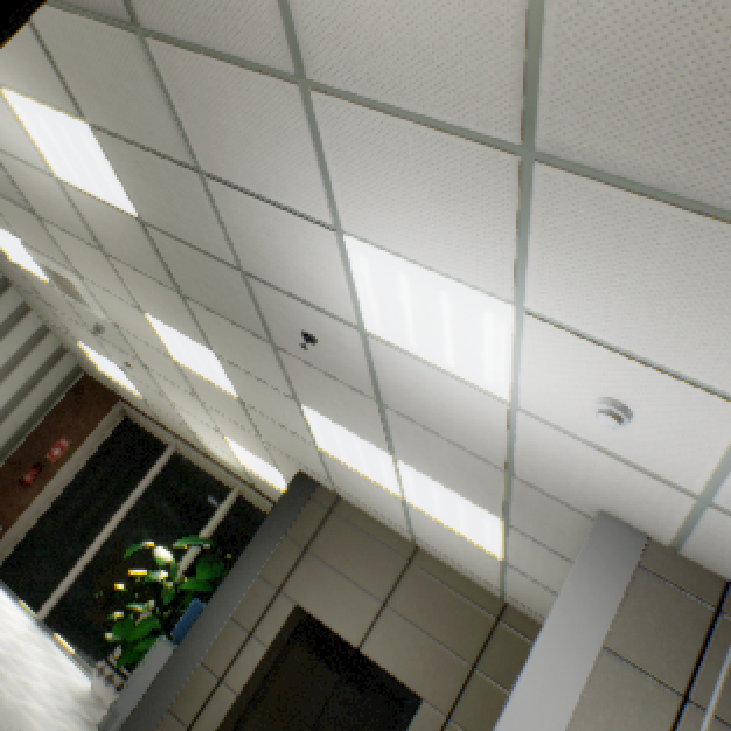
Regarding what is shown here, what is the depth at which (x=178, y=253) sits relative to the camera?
217 inches

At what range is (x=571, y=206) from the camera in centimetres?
275

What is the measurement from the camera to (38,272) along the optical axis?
8979 millimetres

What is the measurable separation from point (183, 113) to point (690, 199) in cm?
252

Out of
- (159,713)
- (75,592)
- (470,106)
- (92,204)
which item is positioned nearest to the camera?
(470,106)

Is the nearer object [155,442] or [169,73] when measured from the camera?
[169,73]

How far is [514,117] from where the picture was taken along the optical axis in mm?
2519

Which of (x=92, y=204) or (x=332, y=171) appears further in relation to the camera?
(x=92, y=204)

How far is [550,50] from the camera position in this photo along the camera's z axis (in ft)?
7.24

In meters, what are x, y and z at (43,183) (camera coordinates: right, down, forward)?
(-2.80, -1.58, 6.06)

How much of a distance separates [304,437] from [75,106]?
4178 millimetres

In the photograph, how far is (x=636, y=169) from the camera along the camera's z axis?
2434 millimetres

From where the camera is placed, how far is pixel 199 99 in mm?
3534

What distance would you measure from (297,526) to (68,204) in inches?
174

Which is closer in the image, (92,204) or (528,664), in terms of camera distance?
(528,664)

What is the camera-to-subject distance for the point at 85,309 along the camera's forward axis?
9.07 metres

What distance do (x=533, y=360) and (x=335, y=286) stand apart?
1241 millimetres

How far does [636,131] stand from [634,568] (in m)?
3.06

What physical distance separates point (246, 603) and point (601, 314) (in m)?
6.24

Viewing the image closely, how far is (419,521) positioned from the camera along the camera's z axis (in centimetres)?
764

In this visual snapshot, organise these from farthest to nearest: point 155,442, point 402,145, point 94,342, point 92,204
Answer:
1. point 155,442
2. point 94,342
3. point 92,204
4. point 402,145

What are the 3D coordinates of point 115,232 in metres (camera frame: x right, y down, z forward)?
(-2.10, -1.13, 5.98)

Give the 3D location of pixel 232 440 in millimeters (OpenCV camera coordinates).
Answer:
(-1788, 908, 10006)
